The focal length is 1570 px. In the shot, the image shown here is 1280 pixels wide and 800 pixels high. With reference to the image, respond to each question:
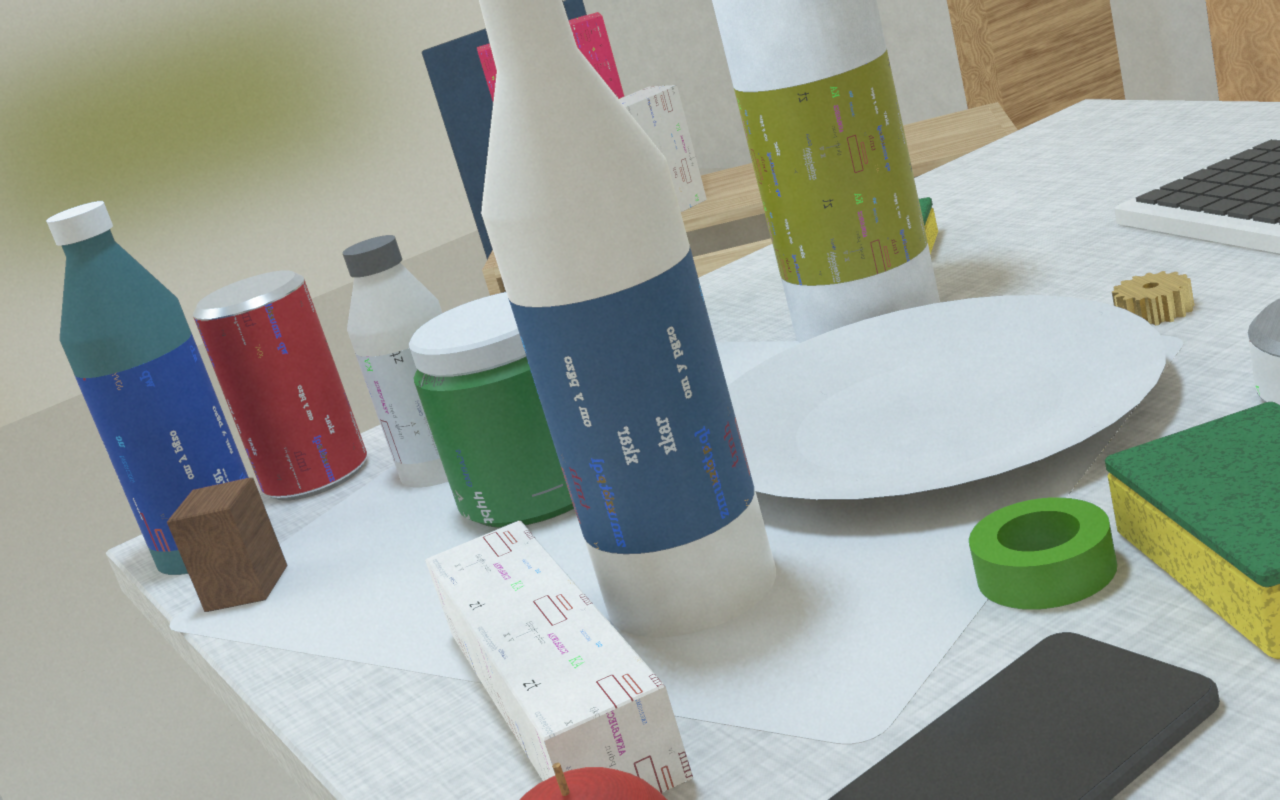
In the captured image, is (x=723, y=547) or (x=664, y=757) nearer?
(x=664, y=757)

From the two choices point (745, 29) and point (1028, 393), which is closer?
point (1028, 393)

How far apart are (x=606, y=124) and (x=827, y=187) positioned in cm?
29.7

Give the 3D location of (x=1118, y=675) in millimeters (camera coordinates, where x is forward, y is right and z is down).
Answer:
(529, 162, 93)

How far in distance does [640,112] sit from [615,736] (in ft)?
5.687

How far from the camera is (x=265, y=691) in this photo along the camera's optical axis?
703mm

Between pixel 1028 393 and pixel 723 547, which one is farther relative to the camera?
pixel 1028 393

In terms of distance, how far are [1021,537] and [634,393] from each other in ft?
0.547

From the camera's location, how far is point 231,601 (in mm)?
795

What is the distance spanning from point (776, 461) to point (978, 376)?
123 millimetres

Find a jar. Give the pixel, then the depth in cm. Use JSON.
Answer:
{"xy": [488, 416], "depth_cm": 76.5}

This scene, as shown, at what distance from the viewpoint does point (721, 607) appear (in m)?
0.646

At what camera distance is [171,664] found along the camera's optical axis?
2.972 m

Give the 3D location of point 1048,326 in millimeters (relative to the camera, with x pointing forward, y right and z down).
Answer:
(818, 213, -38)

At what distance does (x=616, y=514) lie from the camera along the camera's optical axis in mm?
633

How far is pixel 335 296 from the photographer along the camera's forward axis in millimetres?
5280

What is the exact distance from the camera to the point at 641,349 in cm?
60.5

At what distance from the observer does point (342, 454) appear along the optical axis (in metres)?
0.913
